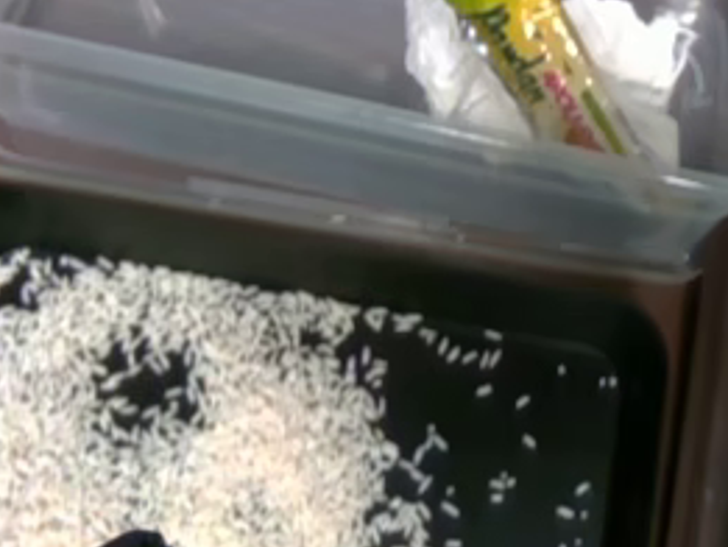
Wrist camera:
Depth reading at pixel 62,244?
The camera is 382 mm from pixel 62,244.

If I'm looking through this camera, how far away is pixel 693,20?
About 363 mm from the camera.

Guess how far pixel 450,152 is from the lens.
I'd estimate 293 mm.

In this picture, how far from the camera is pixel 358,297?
366 mm, roughly.

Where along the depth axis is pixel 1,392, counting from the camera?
367 mm from the camera.

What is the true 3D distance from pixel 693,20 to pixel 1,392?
306 mm

